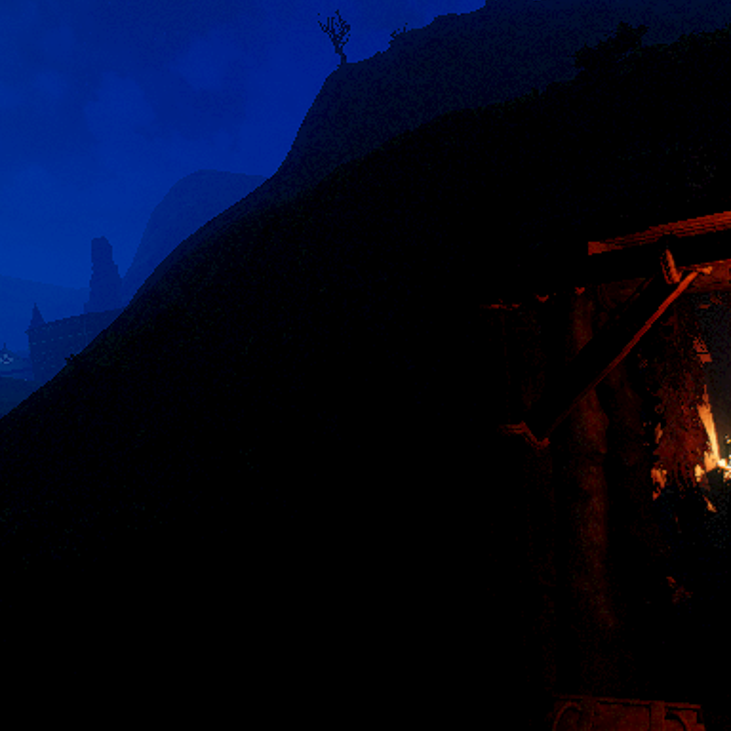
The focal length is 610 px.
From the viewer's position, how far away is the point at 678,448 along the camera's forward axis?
25.5 ft

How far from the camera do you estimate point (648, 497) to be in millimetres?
6452

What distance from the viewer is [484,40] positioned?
1257 inches

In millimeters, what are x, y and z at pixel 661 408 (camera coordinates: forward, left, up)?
(7887, -3910, -573)

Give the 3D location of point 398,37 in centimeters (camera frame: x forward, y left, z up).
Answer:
(3604, -201, 2068)

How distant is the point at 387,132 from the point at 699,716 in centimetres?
3085

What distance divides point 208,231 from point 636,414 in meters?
29.0

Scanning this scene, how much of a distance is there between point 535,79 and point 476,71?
365 cm

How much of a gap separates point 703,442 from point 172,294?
45.1 feet

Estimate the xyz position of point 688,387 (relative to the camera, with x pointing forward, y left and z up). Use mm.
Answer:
(7720, -4208, -298)

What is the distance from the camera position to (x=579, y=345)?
601 cm

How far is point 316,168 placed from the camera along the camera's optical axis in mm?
31985

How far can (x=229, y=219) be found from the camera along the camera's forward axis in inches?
1218

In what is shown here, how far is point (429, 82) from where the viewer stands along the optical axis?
1271 inches

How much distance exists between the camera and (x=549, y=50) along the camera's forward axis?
98.9 ft

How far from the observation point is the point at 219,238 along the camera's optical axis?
17689 mm
